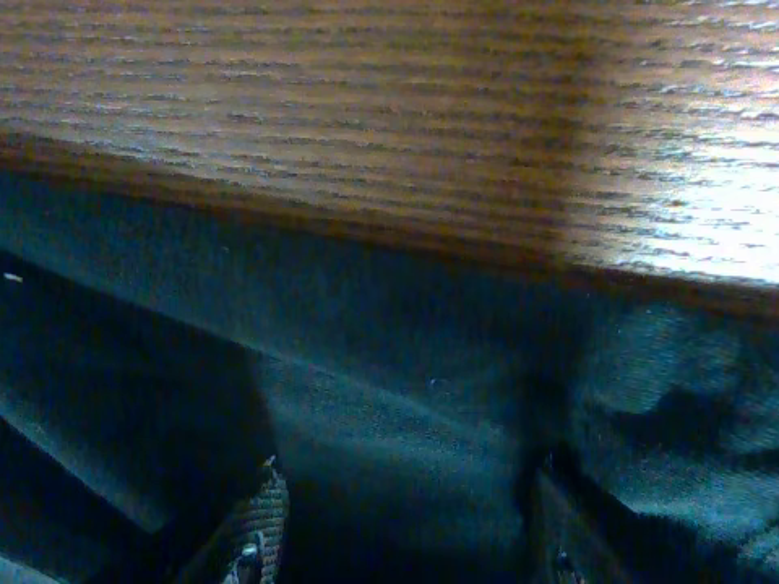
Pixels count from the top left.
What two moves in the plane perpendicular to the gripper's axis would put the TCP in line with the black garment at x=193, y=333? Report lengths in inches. left: 1.5 in and up: 1.0 in
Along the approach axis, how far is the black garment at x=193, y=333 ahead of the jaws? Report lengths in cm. 1.0 cm
